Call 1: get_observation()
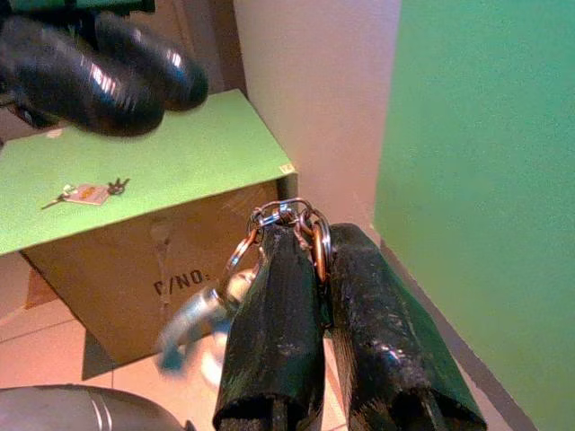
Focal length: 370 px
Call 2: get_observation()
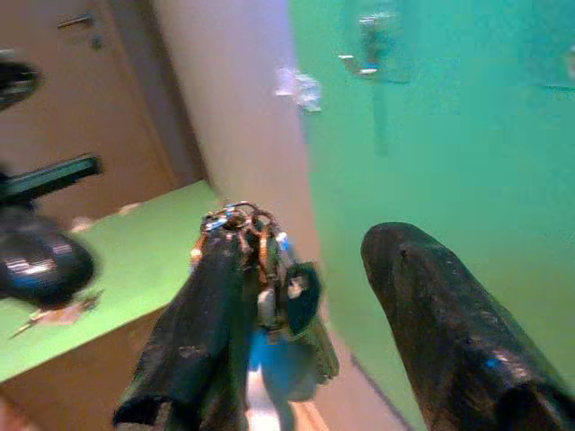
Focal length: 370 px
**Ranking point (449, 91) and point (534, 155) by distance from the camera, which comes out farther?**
Point (449, 91)

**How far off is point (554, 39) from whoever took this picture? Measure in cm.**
11.9cm

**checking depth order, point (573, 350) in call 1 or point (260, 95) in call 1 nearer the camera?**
Point (573, 350) in call 1

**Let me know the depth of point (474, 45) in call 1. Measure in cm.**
20.8cm

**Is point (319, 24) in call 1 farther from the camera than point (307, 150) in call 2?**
Yes

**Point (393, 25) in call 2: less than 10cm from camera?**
No

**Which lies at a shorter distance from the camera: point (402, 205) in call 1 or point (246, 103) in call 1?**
Point (402, 205) in call 1

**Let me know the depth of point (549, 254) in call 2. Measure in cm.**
14.2cm

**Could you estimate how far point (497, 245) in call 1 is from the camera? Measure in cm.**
22.2cm

